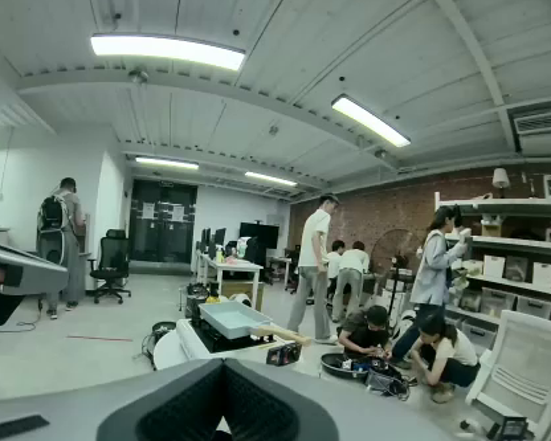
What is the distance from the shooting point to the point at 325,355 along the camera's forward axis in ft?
5.374

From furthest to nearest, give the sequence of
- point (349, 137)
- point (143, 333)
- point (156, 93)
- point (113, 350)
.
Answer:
1. point (349, 137)
2. point (156, 93)
3. point (143, 333)
4. point (113, 350)

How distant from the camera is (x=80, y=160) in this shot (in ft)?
7.274

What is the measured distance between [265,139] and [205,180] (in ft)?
7.376

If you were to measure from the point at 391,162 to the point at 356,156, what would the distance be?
61.4 centimetres

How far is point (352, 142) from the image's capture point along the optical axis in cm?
297.6

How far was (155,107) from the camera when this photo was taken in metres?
2.408

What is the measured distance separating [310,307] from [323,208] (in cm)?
207.9

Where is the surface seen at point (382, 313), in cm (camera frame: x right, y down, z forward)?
(89.7, 70.2, 148.2)

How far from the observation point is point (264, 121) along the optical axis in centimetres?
295.1

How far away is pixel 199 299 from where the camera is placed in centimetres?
215.5

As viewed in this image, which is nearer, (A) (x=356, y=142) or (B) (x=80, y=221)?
(B) (x=80, y=221)

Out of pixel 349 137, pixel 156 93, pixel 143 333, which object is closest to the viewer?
pixel 143 333

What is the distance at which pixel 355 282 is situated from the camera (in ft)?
9.687

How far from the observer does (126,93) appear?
197.2 centimetres

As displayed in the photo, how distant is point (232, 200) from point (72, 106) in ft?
13.357

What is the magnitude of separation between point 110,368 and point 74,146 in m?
3.334

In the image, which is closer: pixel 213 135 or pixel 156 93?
pixel 156 93

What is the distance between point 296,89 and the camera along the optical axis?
7.441ft

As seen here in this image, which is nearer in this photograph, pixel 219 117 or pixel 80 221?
pixel 80 221

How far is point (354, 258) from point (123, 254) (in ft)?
12.010

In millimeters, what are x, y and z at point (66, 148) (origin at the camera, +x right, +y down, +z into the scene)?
(-3142, -1361, 2113)

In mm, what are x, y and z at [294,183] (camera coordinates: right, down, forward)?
(433, -825, 4614)
